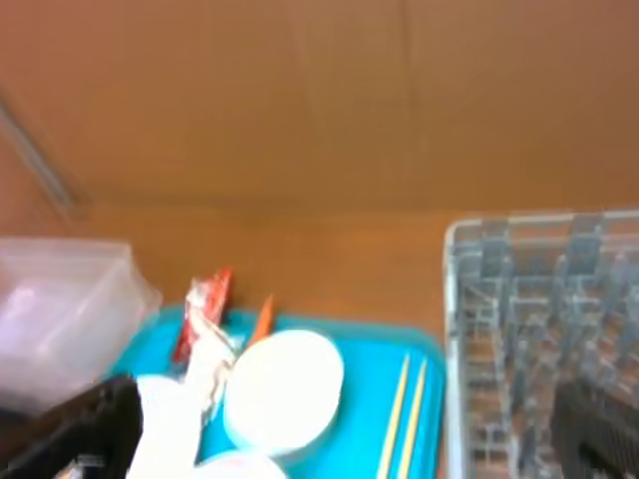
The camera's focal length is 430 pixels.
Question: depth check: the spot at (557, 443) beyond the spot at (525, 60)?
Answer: No

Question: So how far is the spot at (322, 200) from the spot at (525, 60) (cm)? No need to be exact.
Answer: 37 centimetres

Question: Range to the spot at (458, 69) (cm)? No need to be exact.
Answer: 53 centimetres

